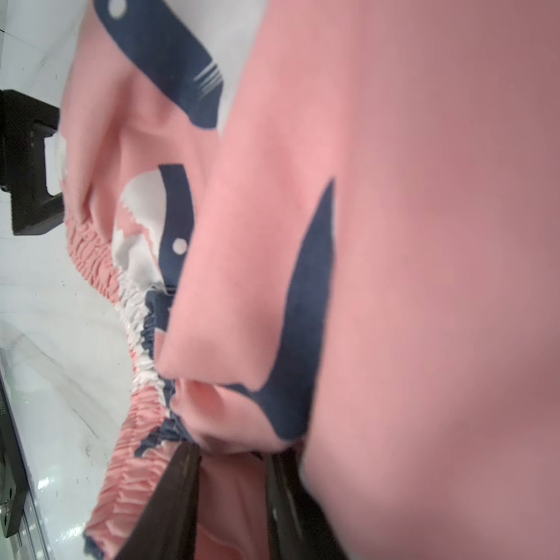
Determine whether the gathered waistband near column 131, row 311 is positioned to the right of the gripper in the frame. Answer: Nope.
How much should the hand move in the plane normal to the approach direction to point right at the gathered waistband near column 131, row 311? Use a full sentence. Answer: The in-plane displacement from the gripper axis to the gathered waistband near column 131, row 311 amounts to 1.4 inches left and 1.3 inches up.
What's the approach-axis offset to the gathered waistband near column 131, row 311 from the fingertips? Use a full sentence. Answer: Along the gripper's pointing direction, the gathered waistband near column 131, row 311 lies ahead of the fingertips by 1.0 inches.
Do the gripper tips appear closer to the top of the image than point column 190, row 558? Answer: Yep.
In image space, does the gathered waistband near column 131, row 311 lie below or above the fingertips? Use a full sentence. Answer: In the picture, the gathered waistband near column 131, row 311 is above the fingertips.
